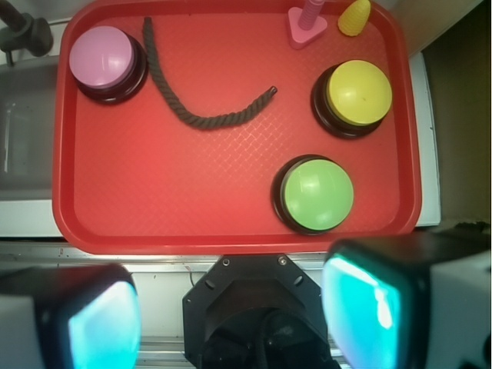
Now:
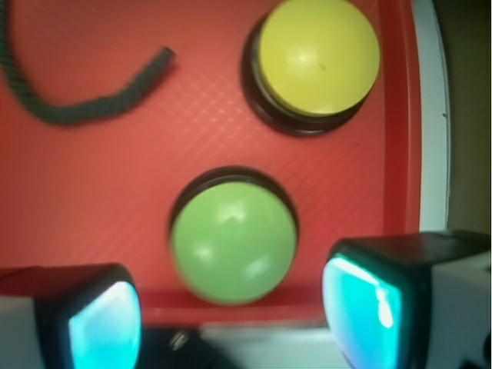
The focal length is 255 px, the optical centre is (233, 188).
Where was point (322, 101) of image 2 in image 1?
[364, 117]
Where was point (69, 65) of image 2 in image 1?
[208, 93]
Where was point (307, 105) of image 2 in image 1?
[356, 119]
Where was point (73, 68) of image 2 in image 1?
[211, 95]
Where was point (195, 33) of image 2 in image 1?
[285, 79]
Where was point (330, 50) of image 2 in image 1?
[367, 90]
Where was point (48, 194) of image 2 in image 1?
[192, 171]
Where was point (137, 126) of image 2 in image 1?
[251, 131]
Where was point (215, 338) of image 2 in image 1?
[299, 266]
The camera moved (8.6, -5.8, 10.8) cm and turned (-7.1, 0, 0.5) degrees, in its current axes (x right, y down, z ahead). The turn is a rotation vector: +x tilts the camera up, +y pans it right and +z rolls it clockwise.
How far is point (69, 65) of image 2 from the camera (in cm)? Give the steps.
Same point in image 1: (208, 93)
Lens distortion: too large to triangulate
Depth: about 17.0 cm
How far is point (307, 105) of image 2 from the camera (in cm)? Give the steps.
Same point in image 1: (356, 119)
Lens distortion: small
With the camera's turn undone = (356, 119) rotated by (7.1, 0, -0.5) degrees = (361, 83)
Shift in x = 361 - 307 = 54 px
Pixels from centre = 361 - 233 = 128 px
Depth = (focal length * move right - pixels from centre * move ahead) / shift = (255 * 8.6 - 128 * 10.8) / 54 = (2193 - 1382.4) / 54 = 810.6 / 54 = 15.0 cm
